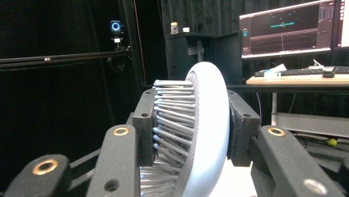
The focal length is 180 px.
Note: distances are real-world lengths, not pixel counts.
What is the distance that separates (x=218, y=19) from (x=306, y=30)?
0.888 m

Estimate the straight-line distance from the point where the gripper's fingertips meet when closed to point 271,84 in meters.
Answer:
1.109

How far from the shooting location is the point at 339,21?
1.189 metres

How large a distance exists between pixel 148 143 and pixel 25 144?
4.110 feet

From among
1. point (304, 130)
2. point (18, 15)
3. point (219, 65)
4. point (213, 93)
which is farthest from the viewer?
point (219, 65)

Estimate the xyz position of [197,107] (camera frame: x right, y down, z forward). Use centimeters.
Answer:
(1.1, 0.4, 8.3)

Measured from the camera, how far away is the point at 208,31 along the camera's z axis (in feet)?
6.651

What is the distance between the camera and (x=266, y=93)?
5.211 ft

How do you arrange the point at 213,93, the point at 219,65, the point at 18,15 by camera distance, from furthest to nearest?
the point at 219,65 > the point at 18,15 > the point at 213,93

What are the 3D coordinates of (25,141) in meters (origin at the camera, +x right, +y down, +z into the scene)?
(-0.831, 0.243, 0.996)

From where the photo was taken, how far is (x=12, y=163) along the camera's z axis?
0.958 metres

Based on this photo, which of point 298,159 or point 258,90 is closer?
point 298,159

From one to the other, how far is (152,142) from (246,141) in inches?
1.66

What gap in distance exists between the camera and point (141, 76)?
1542 mm

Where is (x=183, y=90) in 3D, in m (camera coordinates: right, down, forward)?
(0.005, -0.005, 0.105)

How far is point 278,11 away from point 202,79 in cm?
159.7

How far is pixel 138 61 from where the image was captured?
1.507m

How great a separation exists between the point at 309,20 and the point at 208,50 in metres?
0.982

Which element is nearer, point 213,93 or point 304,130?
point 213,93

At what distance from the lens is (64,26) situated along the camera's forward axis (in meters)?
1.134

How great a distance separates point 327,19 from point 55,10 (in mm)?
1777

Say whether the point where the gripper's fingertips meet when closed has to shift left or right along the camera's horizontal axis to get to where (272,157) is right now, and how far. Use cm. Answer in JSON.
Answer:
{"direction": "right", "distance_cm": 2.4}

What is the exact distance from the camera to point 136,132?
79 mm

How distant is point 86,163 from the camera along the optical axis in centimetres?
6.7

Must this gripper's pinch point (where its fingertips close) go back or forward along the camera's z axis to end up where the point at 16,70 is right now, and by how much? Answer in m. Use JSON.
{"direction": "forward", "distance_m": 0.816}

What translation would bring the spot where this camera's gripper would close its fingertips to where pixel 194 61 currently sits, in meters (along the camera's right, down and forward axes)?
(0.233, -0.446, 1.993)

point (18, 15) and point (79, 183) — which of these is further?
point (18, 15)
